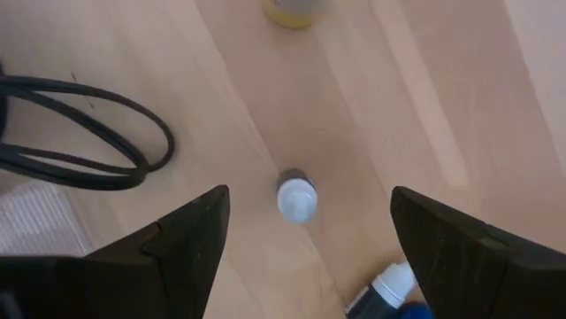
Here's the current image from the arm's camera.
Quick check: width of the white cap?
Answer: 0.017 metres
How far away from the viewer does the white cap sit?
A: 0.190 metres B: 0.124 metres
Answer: B
